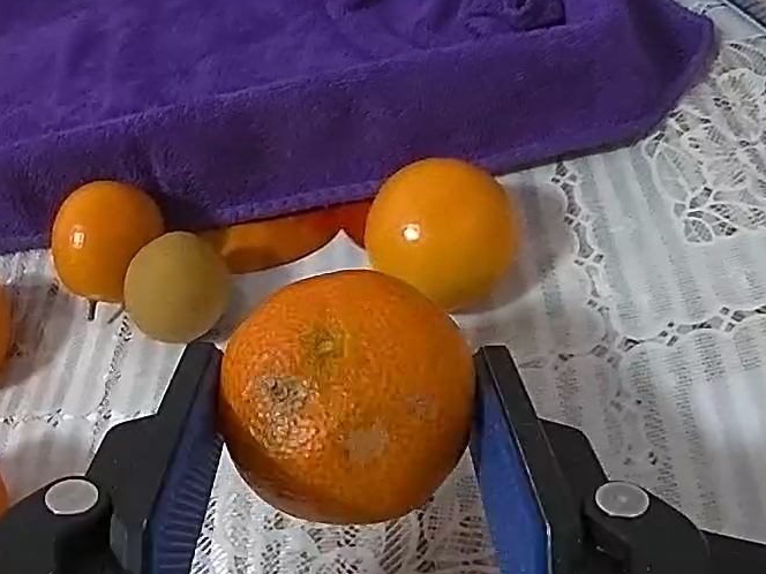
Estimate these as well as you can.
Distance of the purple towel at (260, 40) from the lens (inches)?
In this image, the depth of the purple towel at (260, 40) is roughly 10in.
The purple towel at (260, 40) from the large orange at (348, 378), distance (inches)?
Straight-line distance, the purple towel at (260, 40) to the large orange at (348, 378): 7in.
